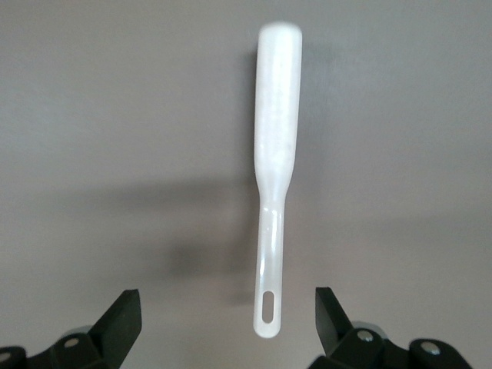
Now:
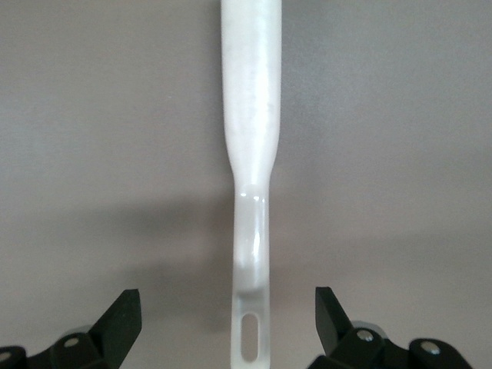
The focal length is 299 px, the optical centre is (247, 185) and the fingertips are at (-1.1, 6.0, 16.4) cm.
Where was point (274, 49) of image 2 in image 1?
[294, 104]
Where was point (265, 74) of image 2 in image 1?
[286, 123]
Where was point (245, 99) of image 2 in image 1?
[271, 140]
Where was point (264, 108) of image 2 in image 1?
[284, 147]
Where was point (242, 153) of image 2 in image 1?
[266, 178]
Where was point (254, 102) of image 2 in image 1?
[277, 143]
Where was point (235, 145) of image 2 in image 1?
[262, 172]
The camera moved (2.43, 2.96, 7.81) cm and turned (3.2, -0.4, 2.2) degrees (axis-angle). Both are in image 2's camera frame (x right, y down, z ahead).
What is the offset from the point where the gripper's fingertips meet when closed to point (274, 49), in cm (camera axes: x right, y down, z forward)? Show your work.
In image 1: (294, 104)
Lens distortion: small
Without the rotation = (294, 104) rotated by (-3.2, 0.4, -2.2) degrees = (293, 120)
Parallax in y = 120 − 49 = 71 px
Pixels from centre = 120 − 185 = -65 px
Depth = (focal length × move down − pixels from centre × move ahead) / parallax = (299 × 2.96 − (-65) × 7.81) / 71 = (885.04 − (-507.65)) / 71 = 1392.69 / 71 = 19.6 cm
Right of the camera = (x − centre x) × depth / focal length = (274 − 247) × 19.6 / 299 = 1.8 cm
Down from the camera = (y − centre y) × depth / focal length = (49 − 185) × 19.6 / 299 = -8.9 cm
Offset = (right, down, depth) − fingertips = (1.8, -8.9, 19.6) − (-1.1, 6.0, 16.4) = (2.9, -14.9, 3.2) cm
If I closed now, would that point be between the fingertips? no
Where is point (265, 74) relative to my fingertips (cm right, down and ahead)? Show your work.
In image 1: (286, 123)
Lens distortion: small
Without the rotation = (286, 123) rotated by (-3.2, 0.4, -2.2) degrees = (286, 139)
Parallax in y = 139 − 74 = 65 px
Pixels from centre = 139 − 185 = -46 px
Depth = (focal length × move down − pixels from centre × move ahead) / parallax = (299 × 2.96 − (-46) × 7.81) / 65 = (885.04 − (-359.26)) / 65 = 1244.3 / 65 = 19.1 cm
Right of the camera = (x − centre x) × depth / focal length = (265 − 247) × 19.1 / 299 = 1.1 cm
Down from the camera = (y − centre y) × depth / focal length = (74 − 185) × 19.1 / 299 = -7.1 cm
Offset = (right, down, depth) − fingertips = (1.1, -7.1, 19.1) − (-1.1, 6.0, 16.4) = (2.2, -13.1, 2.7) cm
If I closed now, would that point be between the fingertips? no
